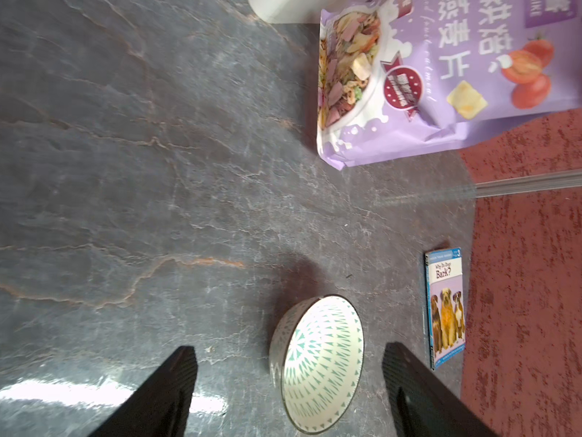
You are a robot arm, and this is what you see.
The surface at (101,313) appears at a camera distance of 0.179 m.
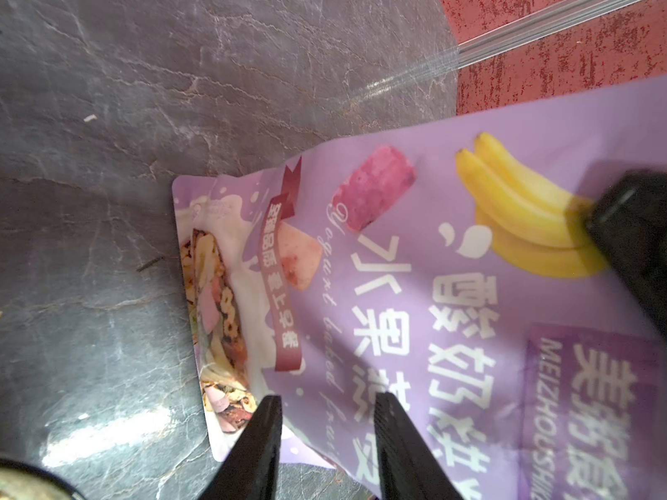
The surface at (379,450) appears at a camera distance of 0.090 m.
